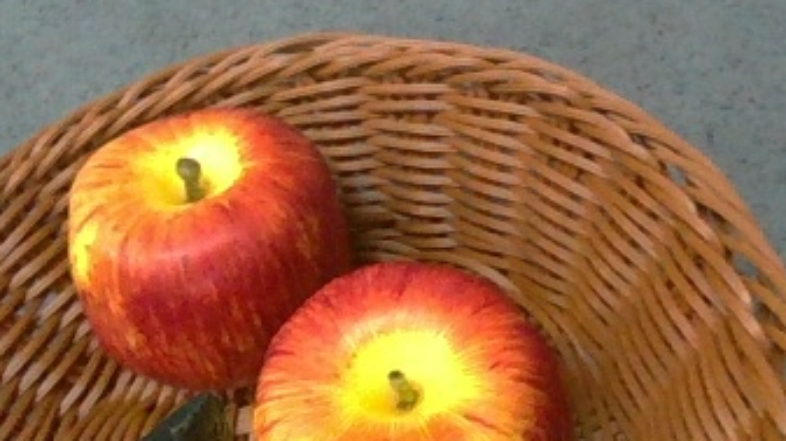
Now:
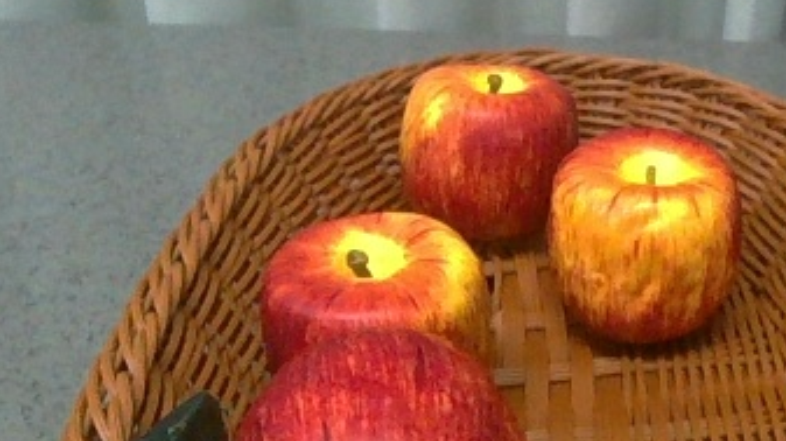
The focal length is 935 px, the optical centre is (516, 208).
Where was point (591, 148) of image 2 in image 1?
[307, 325]
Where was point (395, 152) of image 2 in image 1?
hidden
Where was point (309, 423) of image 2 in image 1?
out of view
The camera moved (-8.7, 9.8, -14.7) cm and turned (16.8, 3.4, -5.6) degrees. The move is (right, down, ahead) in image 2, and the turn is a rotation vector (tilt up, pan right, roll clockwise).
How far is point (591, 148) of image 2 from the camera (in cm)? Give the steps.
In image 1: (307, 325)
Lens distortion: small
Without the rotation = (307, 325) rotated by (-16.8, -3.4, 5.6) degrees = (202, 600)
Shift in y = 600 - 148 = 452 px
Pixels from centre = 600 - 208 = 392 px
Depth = (focal length · move down - pixels from centre · move ahead) / shift = (935 · 9.8 - 392 · (-14.7)) / 452 = (9163 - (-5762.4)) / 452 = 14925.4 / 452 = 33.0 cm
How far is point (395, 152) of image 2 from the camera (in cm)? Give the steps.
In image 1: hidden, so can't triangulate
Estimated depth ≈ 40.4 cm
